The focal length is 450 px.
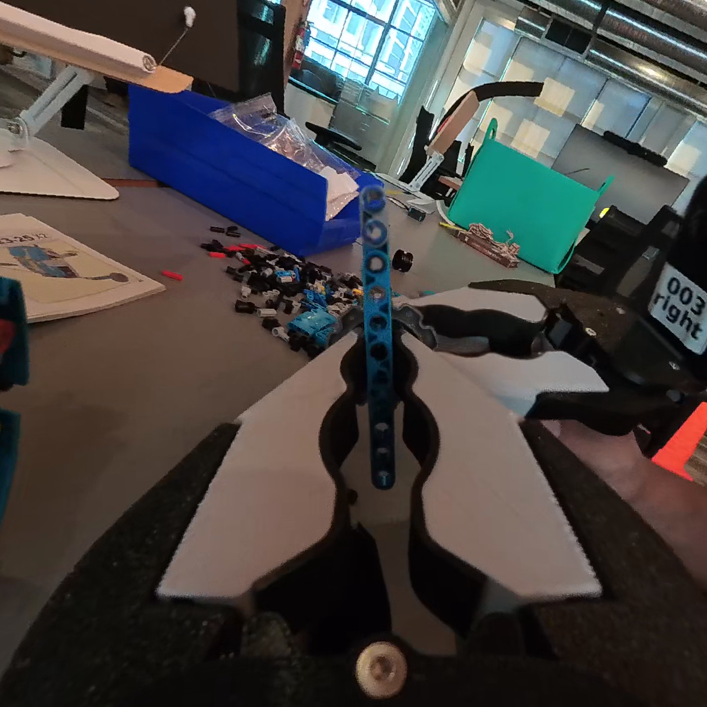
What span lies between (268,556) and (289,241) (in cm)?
53.7

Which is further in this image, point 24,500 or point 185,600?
point 24,500

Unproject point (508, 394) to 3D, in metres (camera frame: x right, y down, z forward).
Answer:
(0.061, 0.016, 0.171)

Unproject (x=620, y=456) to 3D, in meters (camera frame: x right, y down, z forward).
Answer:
(0.154, 0.059, 0.245)

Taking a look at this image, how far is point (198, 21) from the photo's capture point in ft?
1.593

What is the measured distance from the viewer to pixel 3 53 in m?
2.659

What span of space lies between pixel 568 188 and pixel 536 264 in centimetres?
23.1

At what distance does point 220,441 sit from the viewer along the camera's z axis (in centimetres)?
9.2

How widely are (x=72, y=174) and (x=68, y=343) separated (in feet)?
1.021

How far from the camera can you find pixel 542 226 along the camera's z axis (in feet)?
4.457

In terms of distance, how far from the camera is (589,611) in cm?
5.7

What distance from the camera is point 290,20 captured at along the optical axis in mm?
4041

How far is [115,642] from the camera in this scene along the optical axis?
5.8 centimetres

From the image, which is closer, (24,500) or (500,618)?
(500,618)

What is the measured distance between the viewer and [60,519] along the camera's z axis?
192mm

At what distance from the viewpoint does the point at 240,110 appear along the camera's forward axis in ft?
2.141

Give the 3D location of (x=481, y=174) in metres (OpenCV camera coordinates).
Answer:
(0.402, -0.548, 1.396)

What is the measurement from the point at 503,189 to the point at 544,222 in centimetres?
16.1

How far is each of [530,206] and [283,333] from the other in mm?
1217

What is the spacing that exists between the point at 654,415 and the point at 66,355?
31.0 cm
